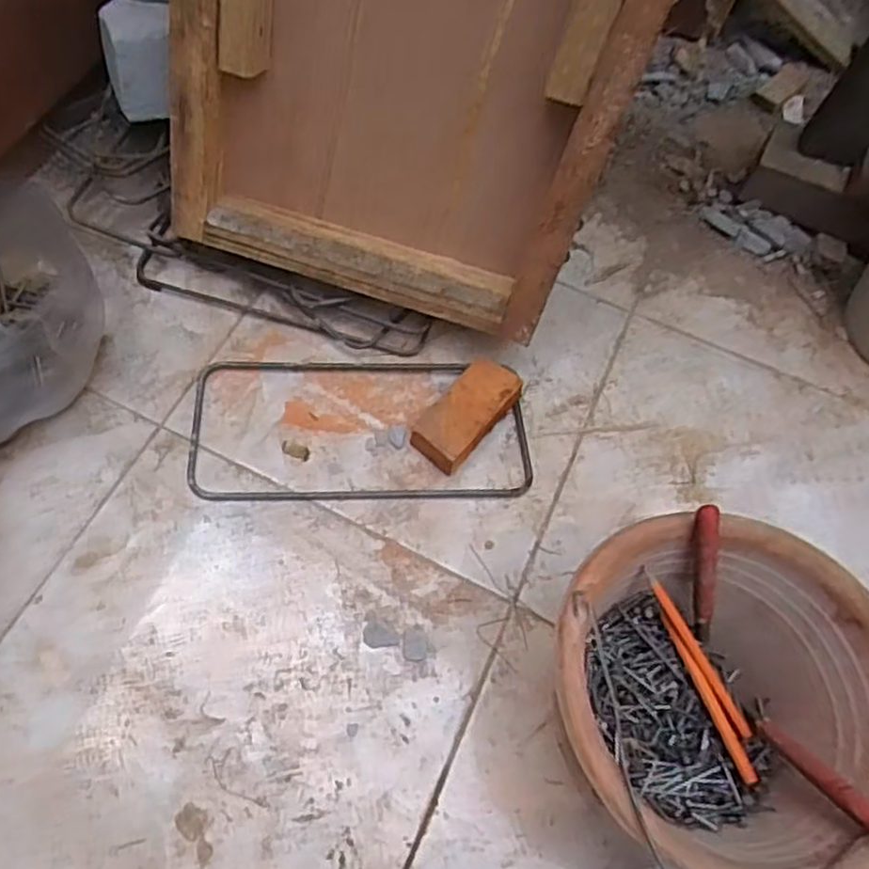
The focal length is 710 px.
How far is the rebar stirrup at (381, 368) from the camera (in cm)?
76.6
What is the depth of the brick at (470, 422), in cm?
75.2
